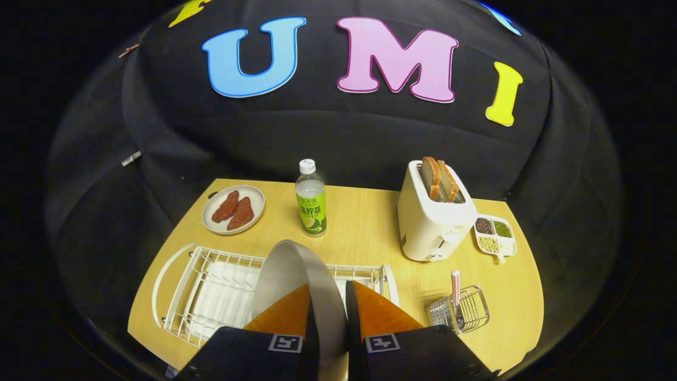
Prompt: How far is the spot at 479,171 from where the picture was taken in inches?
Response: 25.0 in

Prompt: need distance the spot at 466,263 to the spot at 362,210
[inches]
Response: 12.8 in

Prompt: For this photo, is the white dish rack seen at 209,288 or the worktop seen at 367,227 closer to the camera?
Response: The white dish rack

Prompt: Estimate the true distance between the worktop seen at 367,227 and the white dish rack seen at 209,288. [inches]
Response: 16.6 in

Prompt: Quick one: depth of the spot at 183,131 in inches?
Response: 21.6 in

